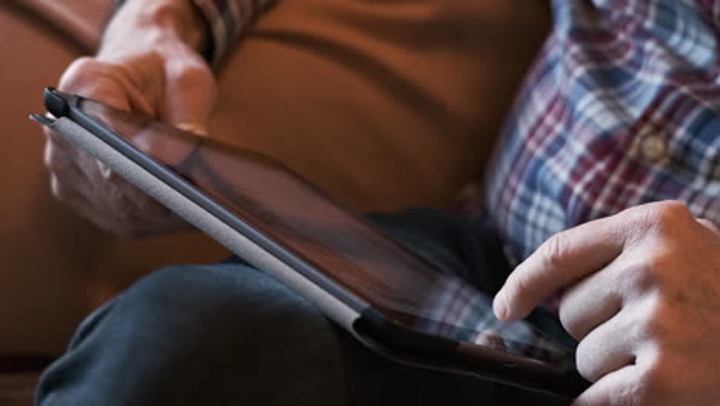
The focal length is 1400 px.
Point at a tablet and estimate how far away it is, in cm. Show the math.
Pixel: (319, 249)
Opposite edges: (46, 93), (577, 392)
Apparent span = sqrt((577 - 46)**2 + (392 - 93)**2) = 609 px
Physical span ~ 28.0 cm
Depth = focal length * physical span / apparent span = 1400 * 28.0 / 609 = 64.4 cm
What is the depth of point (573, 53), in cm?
86.9
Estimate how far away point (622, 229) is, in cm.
63.2
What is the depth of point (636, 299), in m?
0.622
